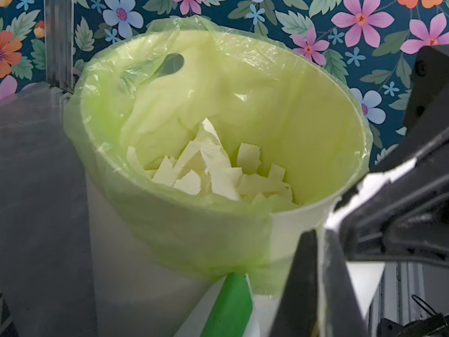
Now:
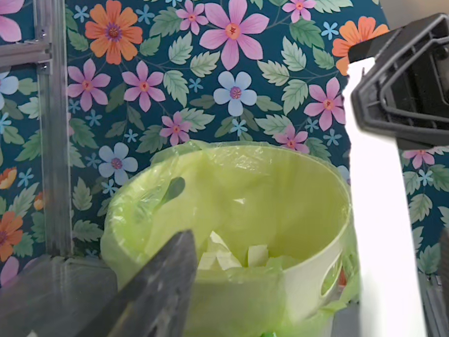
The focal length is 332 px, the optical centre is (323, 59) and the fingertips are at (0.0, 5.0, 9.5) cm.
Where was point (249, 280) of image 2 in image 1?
[230, 214]
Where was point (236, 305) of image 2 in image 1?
[209, 235]
